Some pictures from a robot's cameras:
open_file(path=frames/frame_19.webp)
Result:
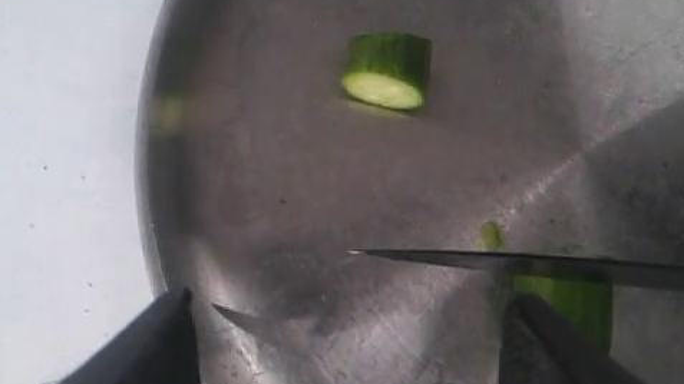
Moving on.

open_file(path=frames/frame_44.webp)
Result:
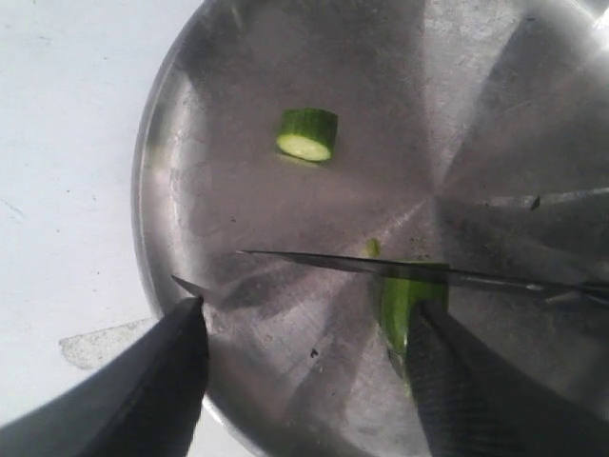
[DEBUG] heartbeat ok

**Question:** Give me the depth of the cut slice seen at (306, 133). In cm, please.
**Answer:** About 16.7 cm.

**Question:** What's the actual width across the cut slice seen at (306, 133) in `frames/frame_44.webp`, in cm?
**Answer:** About 2.1 cm.

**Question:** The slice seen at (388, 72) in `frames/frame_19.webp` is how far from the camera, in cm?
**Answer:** About 17.0 cm.

